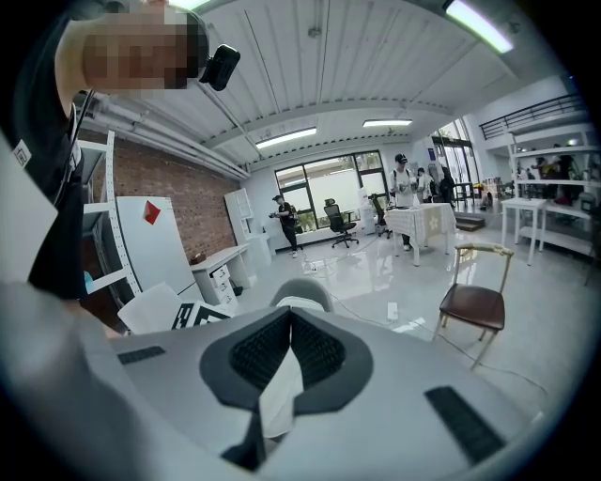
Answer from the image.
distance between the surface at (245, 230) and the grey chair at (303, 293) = 9.9 ft
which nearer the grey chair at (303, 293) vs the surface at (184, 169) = the grey chair at (303, 293)
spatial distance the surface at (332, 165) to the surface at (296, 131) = 7.6 ft
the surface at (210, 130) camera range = 6.3 ft
